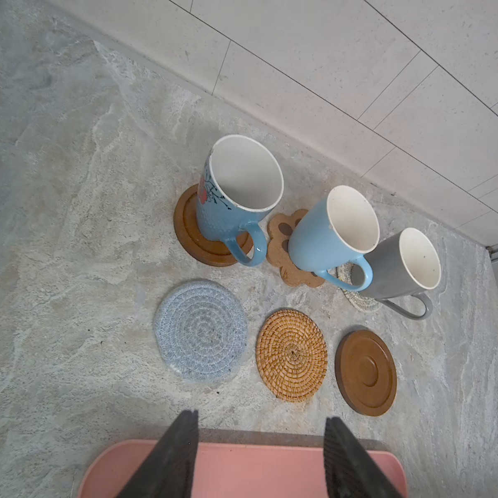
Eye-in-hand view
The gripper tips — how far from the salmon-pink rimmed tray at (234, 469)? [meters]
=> 0.247
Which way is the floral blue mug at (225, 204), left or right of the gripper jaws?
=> left
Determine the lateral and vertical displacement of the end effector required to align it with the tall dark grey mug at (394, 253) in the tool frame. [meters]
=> right 0.178 and down 0.063
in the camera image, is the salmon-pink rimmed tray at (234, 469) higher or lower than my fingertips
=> lower
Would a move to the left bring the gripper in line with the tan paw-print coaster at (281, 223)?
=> no
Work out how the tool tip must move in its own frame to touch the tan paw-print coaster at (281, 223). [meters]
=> right 0.035, down 0.049 and forward 0.338
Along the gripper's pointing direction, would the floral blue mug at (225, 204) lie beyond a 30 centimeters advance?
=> no
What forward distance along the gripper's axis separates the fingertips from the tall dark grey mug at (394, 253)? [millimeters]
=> 267
